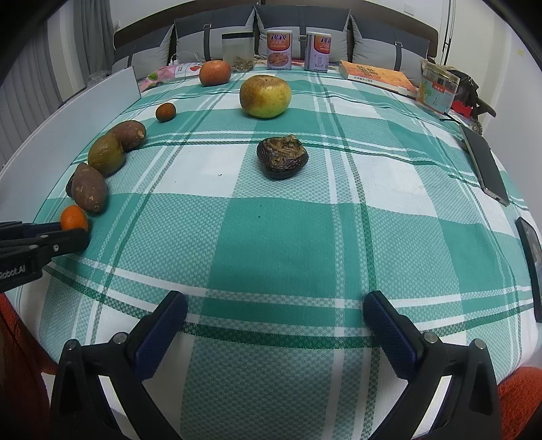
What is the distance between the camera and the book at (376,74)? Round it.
about 15 inches
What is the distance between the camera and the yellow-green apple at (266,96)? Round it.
about 8 inches
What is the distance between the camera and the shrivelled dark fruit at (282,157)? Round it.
about 6 inches
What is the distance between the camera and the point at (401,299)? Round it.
about 4 inches
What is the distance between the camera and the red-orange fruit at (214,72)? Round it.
about 12 inches
